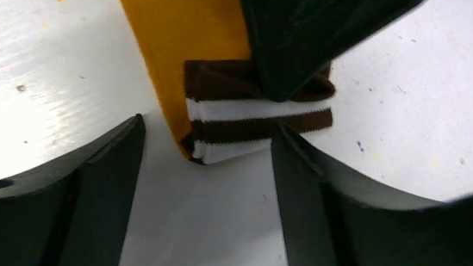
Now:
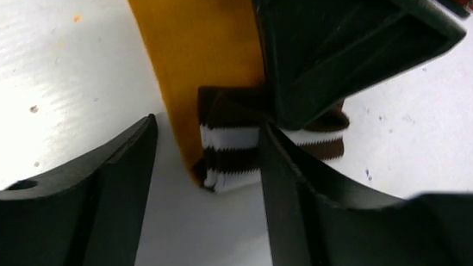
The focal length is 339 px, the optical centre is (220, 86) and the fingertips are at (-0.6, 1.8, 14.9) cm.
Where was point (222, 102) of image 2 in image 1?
[207, 74]
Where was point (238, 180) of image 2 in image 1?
[226, 152]
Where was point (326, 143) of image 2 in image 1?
[315, 113]
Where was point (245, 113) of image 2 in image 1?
[230, 84]
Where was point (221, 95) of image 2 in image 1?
[205, 67]
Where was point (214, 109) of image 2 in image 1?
[199, 81]
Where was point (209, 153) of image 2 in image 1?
[197, 125]
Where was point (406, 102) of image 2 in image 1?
[396, 73]
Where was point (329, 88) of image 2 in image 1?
[312, 54]
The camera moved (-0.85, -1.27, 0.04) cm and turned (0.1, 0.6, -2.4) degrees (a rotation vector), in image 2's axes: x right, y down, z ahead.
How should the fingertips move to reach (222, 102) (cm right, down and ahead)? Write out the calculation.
Same point in image 1: (207, 74)
Lens distortion: small
Corrected for the turn = (207, 74) rotated by (-0.1, -0.6, 2.4) degrees = (204, 74)
Shift in y = 74 - 102 = -28 px
Pixels from centre = 74 - 86 = -12 px
Depth = (focal length * move down - pixels from centre * move ahead) / shift = (339 * (-1.27) - (-12) * 0.04) / (-28) = (-430.53 - (-0.48)) / (-28) = -430.05 / (-28) = 15.4 cm
Right of the camera = (x - centre x) * depth / focal length = (222 - 220) * 15.4 / 339 = 0.1 cm
Down from the camera = (y - centre y) * depth / focal length = (102 - 86) * 15.4 / 339 = 0.7 cm
Offset = (right, down, depth) - fingertips = (0.1, 0.7, 15.4) - (-0.6, 1.8, 14.9) = (0.7, -1.1, 0.5) cm
Between the fingers? maybe
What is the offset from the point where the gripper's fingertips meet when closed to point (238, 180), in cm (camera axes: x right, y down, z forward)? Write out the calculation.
Same point in image 1: (226, 152)
Lens distortion: small
Corrected for the turn = (226, 152) rotated by (-0.1, -0.6, 2.4) degrees = (220, 153)
Shift in y = 153 - 180 = -27 px
Pixels from centre = 153 - 86 = 67 px
Depth = (focal length * move down - pixels from centre * move ahead) / shift = (339 * (-1.27) - 67 * 0.04) / (-27) = (-430.53 - 2.68) / (-27) = -433.21 / (-27) = 16.0 cm
Right of the camera = (x - centre x) * depth / focal length = (238 - 220) * 16.0 / 339 = 0.8 cm
Down from the camera = (y - centre y) * depth / focal length = (180 - 86) * 16.0 / 339 = 4.4 cm
Offset = (right, down, depth) - fingertips = (0.8, 4.4, 16.0) - (-0.6, 1.8, 14.9) = (1.4, 2.6, 1.1) cm
Between the fingers? no
